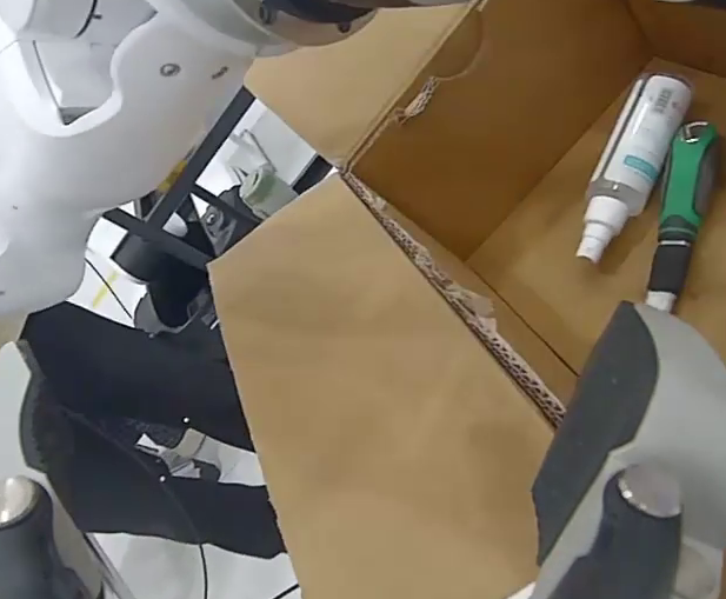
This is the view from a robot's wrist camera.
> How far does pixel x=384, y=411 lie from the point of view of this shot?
The camera is 265 mm from pixel x=384, y=411.
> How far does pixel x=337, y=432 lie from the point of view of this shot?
The camera is 272 mm from pixel x=337, y=432.
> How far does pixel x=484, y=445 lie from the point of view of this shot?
The camera is 230 mm from pixel x=484, y=445.
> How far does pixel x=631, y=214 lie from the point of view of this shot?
The camera is 400 mm from pixel x=631, y=214.
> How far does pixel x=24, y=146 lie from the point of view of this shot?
The camera is 225 mm from pixel x=24, y=146.
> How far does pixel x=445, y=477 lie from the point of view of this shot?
The camera is 231 mm from pixel x=445, y=477.
